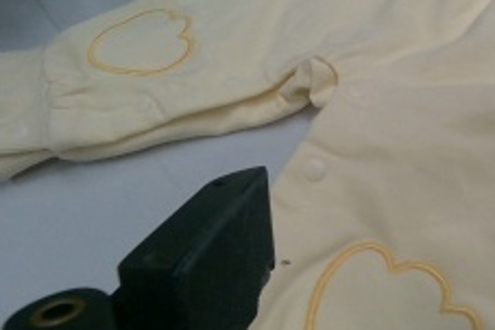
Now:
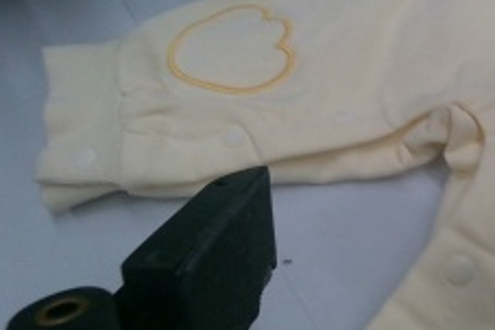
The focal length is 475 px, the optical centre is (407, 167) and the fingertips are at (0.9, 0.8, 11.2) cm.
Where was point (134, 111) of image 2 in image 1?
[58, 93]
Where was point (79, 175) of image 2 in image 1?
[15, 145]
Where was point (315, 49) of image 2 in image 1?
[210, 34]
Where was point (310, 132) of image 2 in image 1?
[205, 94]
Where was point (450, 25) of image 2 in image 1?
[322, 5]
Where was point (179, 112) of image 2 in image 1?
[98, 90]
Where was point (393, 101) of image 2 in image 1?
[273, 65]
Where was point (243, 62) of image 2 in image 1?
[151, 51]
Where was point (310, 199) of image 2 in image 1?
[210, 148]
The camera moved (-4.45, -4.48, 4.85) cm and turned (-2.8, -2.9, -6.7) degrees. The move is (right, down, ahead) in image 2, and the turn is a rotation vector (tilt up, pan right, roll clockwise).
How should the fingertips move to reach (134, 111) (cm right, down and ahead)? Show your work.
Same point in image 1: (58, 93)
Lens distortion: small
Corrected for the turn = (58, 93) rotated by (2.8, 2.9, 6.7) degrees = (102, 34)
Parallax in y = 34 − 111 = -77 px
Pixels from centre = 34 − 167 = -133 px
Depth = (focal length × move down − pixels from centre × move ahead) / parallax = (475 × (-4.48) − (-133) × 4.85) / (-77) = (-2128 − (-645.05)) / (-77) = -1482.95 / (-77) = 19.3 cm
Right of the camera ≈ -11.3 cm
Down from the camera ≈ -2.3 cm
From the fingertips = (right, down, depth) − fingertips = (-11.3, -2.3, 19.3) − (0.9, 0.8, 11.2) = (-12.2, -3.1, 8.1) cm
Would the fingertips close on that exact spot? no
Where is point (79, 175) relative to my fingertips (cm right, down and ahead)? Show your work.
Same point in image 1: (15, 145)
Lens distortion: small
Corrected for the turn = (15, 145) rotated by (2.8, 2.9, 6.7) degrees = (58, 80)
Parallax in y = 80 − 175 = -95 px
Pixels from centre = 80 − 167 = -87 px
Depth = (focal length × move down − pixels from centre × move ahead) / parallax = (475 × (-4.48) − (-87) × 4.85) / (-95) = (-2128 − (-421.95)) / (-95) = -1706.05 / (-95) = 18.0 cm
Right of the camera ≈ -12.6 cm
Down from the camera ≈ 0.3 cm
From the fingertips = (right, down, depth) − fingertips = (-12.6, 0.3, 18.0) − (0.9, 0.8, 11.2) = (-13.5, -0.5, 6.8) cm
Would the fingertips close on that exact spot? no
